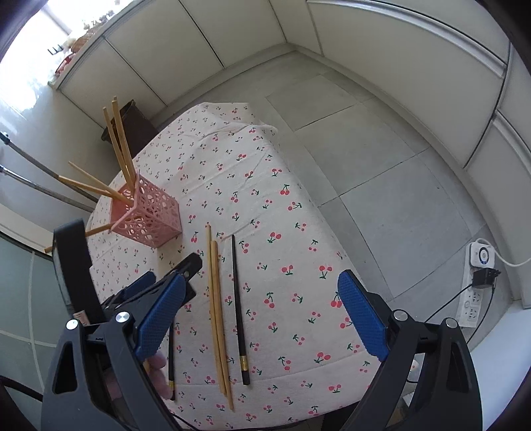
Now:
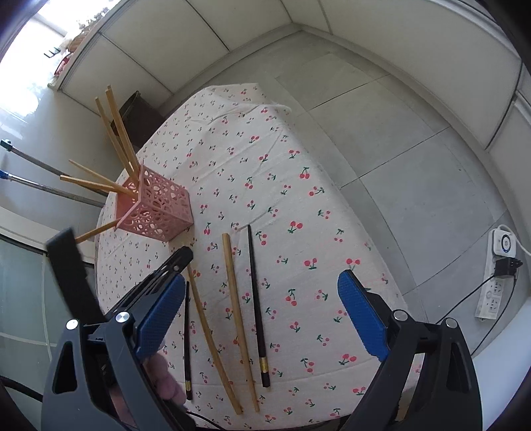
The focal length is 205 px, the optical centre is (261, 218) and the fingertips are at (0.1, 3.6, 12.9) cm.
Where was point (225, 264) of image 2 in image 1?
[210, 269]
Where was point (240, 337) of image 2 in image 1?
[222, 337]
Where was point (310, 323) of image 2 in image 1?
[286, 323]
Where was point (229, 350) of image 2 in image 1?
[211, 350]
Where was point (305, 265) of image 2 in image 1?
[282, 271]
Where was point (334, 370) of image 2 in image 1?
[310, 368]
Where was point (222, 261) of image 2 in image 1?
[207, 267]
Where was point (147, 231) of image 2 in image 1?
[138, 236]
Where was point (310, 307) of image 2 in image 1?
[286, 309]
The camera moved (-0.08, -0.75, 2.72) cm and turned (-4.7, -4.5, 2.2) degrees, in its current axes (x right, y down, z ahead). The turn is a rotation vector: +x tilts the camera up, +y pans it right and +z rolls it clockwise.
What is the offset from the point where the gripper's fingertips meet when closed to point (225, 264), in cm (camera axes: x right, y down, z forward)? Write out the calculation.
Match in image 1: (210, 269)
Lens distortion: too large to triangulate
Depth: about 25.0 cm
Right of the camera = (x - centre x) * depth / focal length = (225 - 261) * 25.0 / 205 = -4.4 cm
Down from the camera = (y - centre y) * depth / focal length = (264 - 218) * 25.0 / 205 = 5.6 cm
Offset = (right, down, depth) - fingertips = (-4.4, 5.6, 25.0) - (0.1, 3.6, 12.9) = (-4.5, 2.0, 12.1) cm
Between the fingers? no
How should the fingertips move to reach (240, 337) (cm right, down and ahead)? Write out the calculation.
Match in image 1: (222, 337)
Lens distortion: too large to triangulate
Depth: about 21.2 cm
Right of the camera: about -2.5 cm
Down from the camera: about 14.0 cm
Offset = (right, down, depth) - fingertips = (-2.5, 14.0, 21.2) - (0.1, 3.6, 12.9) = (-2.6, 10.4, 8.3) cm
Between the fingers? no
